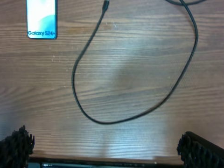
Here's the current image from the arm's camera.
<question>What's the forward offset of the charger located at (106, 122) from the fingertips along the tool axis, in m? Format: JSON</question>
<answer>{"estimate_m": 0.242}</answer>
